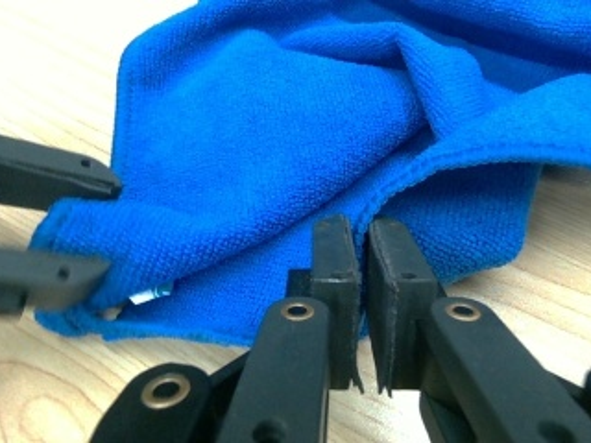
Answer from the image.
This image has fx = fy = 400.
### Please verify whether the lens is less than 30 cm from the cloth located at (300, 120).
Yep

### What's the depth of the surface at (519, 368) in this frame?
5.3 cm

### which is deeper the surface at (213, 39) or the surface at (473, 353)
The surface at (213, 39)

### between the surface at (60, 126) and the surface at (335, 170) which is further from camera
The surface at (60, 126)

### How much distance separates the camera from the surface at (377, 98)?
14.5 cm

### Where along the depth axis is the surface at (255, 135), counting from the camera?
14.6 cm

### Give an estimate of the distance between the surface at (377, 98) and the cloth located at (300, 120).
3.0 cm

